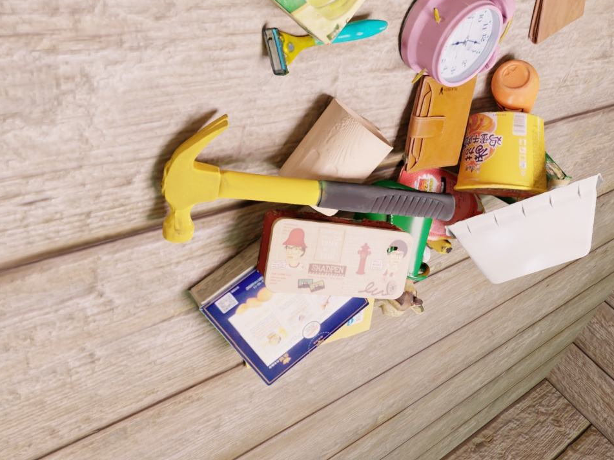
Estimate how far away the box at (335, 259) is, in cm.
70.1
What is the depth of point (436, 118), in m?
0.761
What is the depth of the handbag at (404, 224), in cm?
80.3
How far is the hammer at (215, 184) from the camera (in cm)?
60.6
